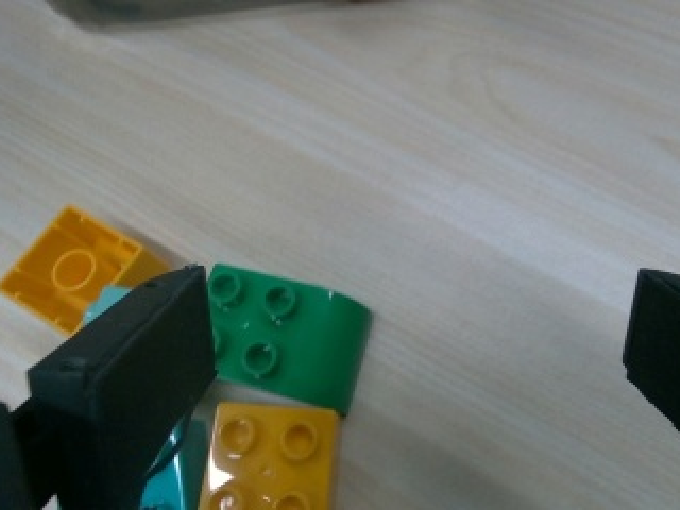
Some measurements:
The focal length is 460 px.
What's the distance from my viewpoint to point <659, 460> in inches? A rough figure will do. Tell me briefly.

Looks like 5 inches.

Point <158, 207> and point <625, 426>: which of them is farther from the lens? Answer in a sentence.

Point <158, 207> is deeper.

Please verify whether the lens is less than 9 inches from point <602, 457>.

yes

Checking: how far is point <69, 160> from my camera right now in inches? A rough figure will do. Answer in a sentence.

It's roughly 7 inches from the lens.

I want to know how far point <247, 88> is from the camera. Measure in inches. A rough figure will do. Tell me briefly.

Close to 8 inches.

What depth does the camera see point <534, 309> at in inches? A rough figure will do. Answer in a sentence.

It's 6 inches away.

